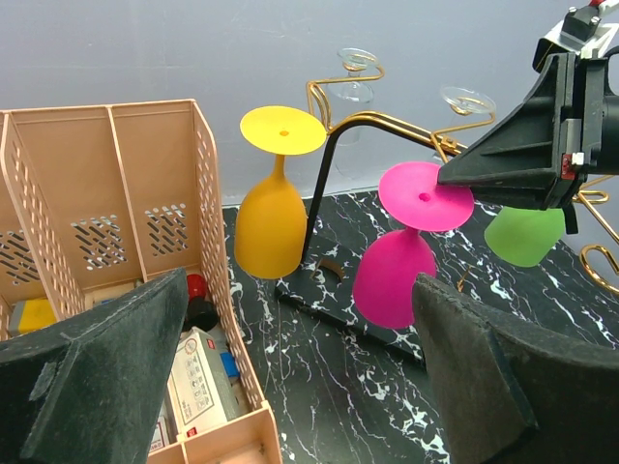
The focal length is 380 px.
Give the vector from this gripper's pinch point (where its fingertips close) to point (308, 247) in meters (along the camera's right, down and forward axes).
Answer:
(0.010, 0.001, 0.421)

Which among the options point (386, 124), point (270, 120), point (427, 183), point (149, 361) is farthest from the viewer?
point (386, 124)

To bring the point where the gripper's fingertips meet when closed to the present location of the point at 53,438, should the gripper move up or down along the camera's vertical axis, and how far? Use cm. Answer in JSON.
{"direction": "down", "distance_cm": 2.0}

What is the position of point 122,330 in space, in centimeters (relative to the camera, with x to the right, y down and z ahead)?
(-4.6, 2.5, 9.7)

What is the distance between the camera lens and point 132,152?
0.394 metres

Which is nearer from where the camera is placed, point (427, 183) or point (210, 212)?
point (427, 183)

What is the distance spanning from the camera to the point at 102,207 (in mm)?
428

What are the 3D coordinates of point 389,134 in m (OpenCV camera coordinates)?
(0.172, -0.197, 0.751)

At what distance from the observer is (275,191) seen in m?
0.372

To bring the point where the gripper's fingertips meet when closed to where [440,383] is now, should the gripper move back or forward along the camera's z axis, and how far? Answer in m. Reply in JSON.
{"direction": "back", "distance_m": 0.032}

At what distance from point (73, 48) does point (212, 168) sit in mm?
285

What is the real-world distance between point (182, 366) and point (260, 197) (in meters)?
0.206

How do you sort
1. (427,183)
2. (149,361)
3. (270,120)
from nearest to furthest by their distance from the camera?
1. (149,361)
2. (427,183)
3. (270,120)

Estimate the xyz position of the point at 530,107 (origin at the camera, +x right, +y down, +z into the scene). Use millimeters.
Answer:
(172, -96, 283)

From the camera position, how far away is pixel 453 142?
1.271 feet

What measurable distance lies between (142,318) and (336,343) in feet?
1.449

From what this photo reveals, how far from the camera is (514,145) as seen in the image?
0.285 meters

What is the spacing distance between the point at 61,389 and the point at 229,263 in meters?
0.524

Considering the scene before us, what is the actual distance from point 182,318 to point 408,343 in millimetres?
436

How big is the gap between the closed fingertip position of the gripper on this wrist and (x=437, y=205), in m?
0.190

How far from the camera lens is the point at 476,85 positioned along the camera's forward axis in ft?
2.447

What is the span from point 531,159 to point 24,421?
317 millimetres

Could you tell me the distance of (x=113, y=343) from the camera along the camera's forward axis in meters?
0.092

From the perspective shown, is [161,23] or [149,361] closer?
[149,361]

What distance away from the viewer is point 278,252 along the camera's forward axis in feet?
1.310

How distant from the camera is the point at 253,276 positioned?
0.582m

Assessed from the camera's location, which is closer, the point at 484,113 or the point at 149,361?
the point at 149,361
